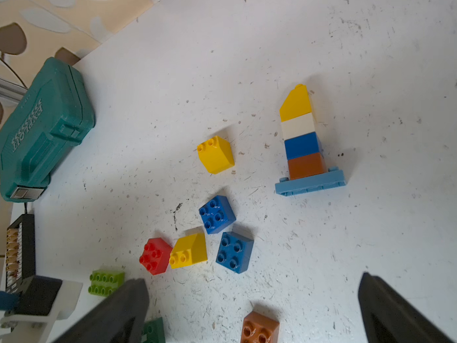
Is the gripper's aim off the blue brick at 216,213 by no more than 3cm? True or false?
False.
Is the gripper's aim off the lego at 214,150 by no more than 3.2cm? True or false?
False.
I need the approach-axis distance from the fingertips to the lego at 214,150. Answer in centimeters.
Around 18.2cm.
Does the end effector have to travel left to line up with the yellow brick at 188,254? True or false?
True.
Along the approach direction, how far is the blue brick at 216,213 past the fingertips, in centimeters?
Around 14.1cm.
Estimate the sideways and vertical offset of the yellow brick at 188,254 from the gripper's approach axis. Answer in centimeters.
7.1cm to the left; 10.8cm down.
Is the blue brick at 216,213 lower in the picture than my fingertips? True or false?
False.
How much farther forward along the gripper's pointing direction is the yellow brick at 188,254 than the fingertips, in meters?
Around 0.121m.
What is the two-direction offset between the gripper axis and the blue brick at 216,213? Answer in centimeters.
3.9cm to the left; 6.9cm down.
